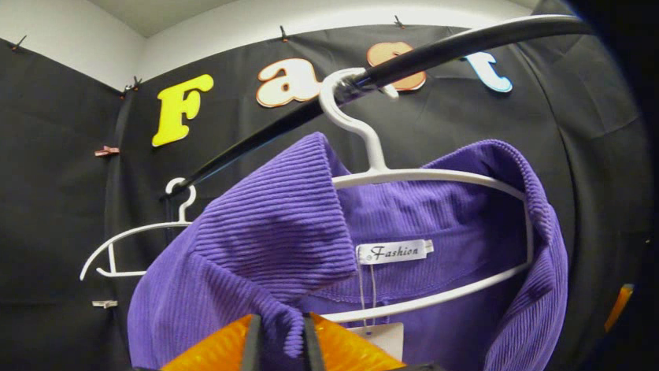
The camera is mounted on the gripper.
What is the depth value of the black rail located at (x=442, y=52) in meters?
0.13 metres

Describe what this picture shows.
A purple ribbed garment hangs on a white hanger from a black rail, with an empty white hanger nearby, colourful letters on a black backdrop behind, and orange gripper fingers at the bottom.

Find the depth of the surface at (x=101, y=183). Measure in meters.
0.72 metres

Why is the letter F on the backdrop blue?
It isn't blue; the F is yellow.

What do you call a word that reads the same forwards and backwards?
A word that reads the same in both directions is called a palindrome.

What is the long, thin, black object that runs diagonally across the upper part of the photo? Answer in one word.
Rail

